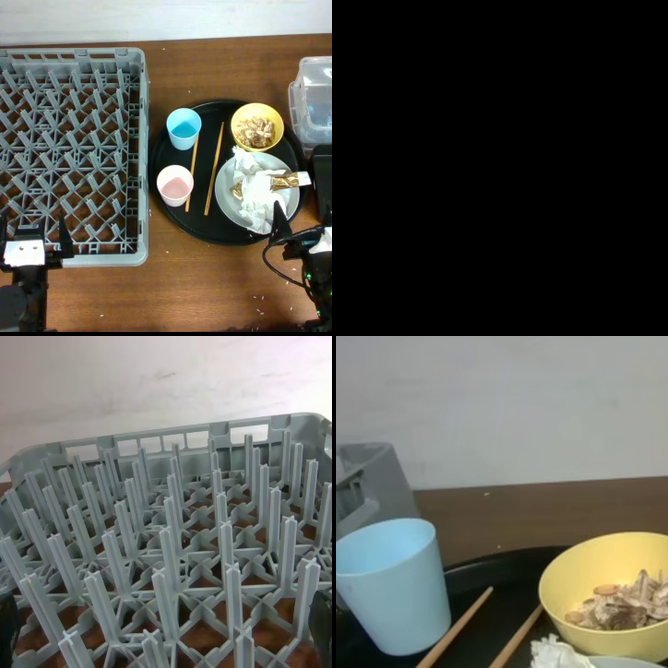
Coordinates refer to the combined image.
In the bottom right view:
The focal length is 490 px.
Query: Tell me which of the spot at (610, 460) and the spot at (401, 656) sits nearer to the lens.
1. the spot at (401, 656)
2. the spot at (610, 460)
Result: 1.
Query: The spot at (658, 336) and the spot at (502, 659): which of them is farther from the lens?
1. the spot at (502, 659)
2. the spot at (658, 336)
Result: 2.
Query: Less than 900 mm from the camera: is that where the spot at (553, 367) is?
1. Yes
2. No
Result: 1.
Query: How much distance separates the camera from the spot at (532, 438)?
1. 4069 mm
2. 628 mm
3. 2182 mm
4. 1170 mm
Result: 2.
